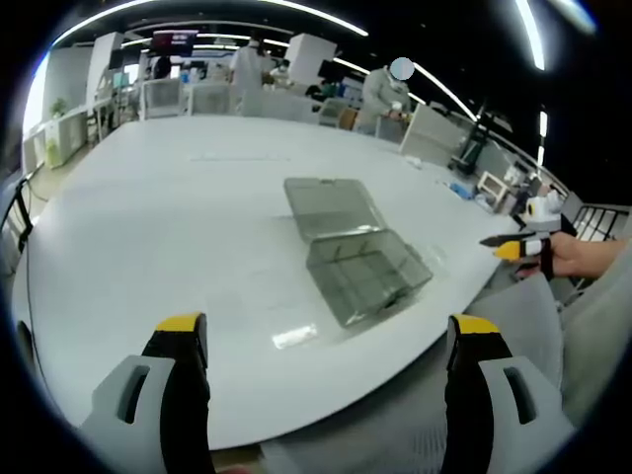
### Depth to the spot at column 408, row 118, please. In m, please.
about 1.337 meters

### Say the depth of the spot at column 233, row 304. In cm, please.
about 21.9 centimeters

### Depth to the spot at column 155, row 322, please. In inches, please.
about 6.3 inches

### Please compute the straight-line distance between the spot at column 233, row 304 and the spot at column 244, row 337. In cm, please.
about 4.3 centimeters

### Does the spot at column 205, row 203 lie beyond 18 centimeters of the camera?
yes

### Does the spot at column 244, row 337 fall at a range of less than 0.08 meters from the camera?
no

